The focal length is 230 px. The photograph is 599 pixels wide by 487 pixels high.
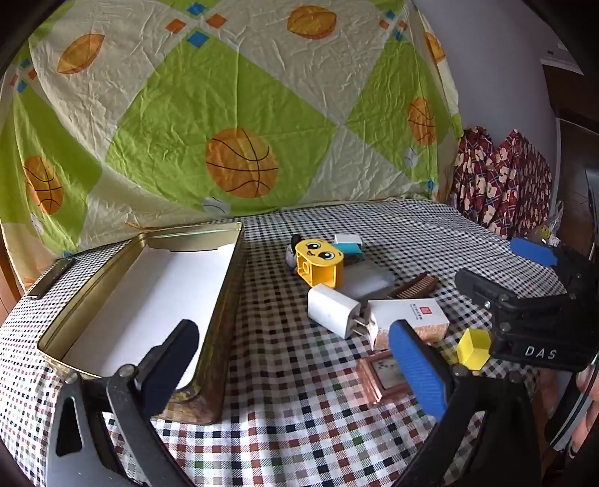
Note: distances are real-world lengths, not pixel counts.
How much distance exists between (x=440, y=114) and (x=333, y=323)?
805 millimetres

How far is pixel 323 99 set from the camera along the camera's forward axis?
43.3 centimetres

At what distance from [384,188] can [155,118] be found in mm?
596

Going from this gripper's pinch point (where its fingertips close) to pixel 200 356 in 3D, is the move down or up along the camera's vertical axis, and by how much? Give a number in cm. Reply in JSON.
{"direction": "down", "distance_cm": 2.8}

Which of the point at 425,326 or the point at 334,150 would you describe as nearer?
the point at 425,326

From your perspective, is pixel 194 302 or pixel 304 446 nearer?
pixel 304 446

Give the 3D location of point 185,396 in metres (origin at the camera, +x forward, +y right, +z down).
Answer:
(0.105, -0.063, 0.082)

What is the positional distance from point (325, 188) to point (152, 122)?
1.391 feet

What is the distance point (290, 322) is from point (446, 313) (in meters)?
0.180

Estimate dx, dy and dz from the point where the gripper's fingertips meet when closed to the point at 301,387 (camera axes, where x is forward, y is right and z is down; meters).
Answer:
(0.028, 0.007, 0.068)

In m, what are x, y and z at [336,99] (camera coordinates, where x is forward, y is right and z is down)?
(0.442, 0.103, -0.369)

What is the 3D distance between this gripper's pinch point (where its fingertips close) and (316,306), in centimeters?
8.4

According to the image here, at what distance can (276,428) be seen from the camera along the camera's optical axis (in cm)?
12.5

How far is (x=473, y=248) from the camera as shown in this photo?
1.168 feet

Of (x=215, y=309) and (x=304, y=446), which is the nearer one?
(x=304, y=446)

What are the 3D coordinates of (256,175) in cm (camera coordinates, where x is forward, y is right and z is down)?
(46.7, -7.8, -17.2)

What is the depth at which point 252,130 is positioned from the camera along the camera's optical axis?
0.421 meters

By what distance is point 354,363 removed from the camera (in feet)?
0.574

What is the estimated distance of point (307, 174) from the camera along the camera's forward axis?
0.505 meters

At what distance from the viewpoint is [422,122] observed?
526mm

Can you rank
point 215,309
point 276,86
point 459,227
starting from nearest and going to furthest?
point 215,309, point 276,86, point 459,227

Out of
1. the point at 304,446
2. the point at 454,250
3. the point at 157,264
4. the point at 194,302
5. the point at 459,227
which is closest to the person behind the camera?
the point at 304,446

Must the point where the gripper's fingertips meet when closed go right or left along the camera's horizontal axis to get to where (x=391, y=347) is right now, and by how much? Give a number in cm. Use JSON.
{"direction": "right", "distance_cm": 5.0}

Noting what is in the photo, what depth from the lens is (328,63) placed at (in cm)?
39.4

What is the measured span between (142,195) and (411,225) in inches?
23.78

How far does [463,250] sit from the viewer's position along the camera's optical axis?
350 mm

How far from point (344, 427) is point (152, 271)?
1.060 feet
